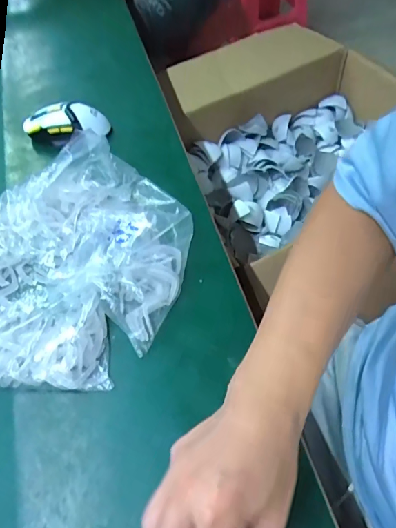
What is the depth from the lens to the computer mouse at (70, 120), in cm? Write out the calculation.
Edge pixels: (24, 132), (104, 115)
Physical span across the line of sight: about 12.2 cm
Span in pixels = sqrt((104 - 24)^2 + (132 - 115)^2) = 82 px
Focal length: about 410 px
Distance from the camera = focal length * physical span / span in pixels = 410 * 12.2 / 82 = 61.0 cm
